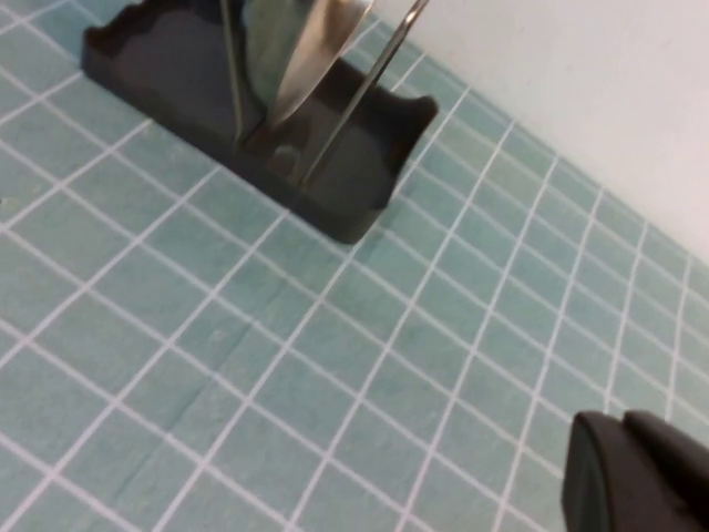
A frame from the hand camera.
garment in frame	No
the spot at (123, 323) observed depth	326 mm
rack visible	Yes
the spot at (521, 43) depth value	549 mm
